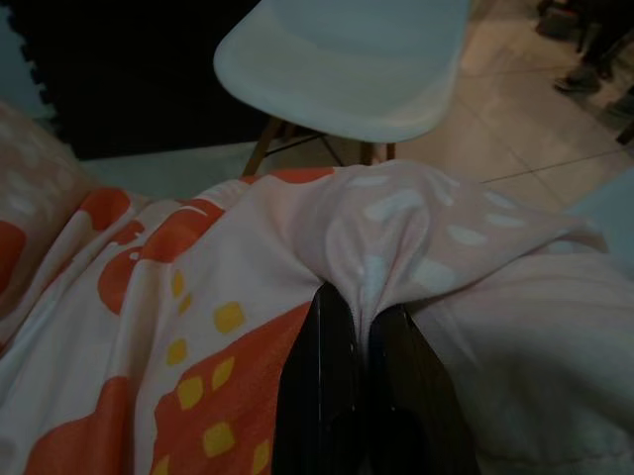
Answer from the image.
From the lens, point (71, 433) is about 13.3 cm away.
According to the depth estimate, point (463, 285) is 9.9 cm from the camera.
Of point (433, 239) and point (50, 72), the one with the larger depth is point (50, 72).
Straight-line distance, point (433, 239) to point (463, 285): 1.5 cm.
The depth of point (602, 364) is 8.0 cm.
